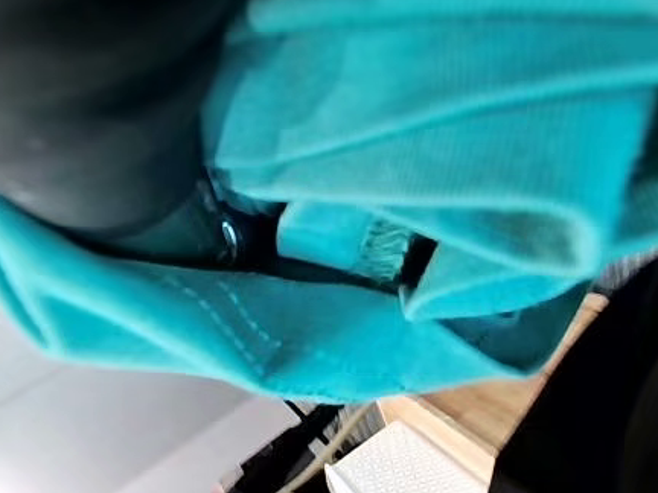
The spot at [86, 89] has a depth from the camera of fifty-nine millimetres.
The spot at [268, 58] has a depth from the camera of sixty-eight millimetres.
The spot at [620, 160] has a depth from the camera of sixty-two millimetres.
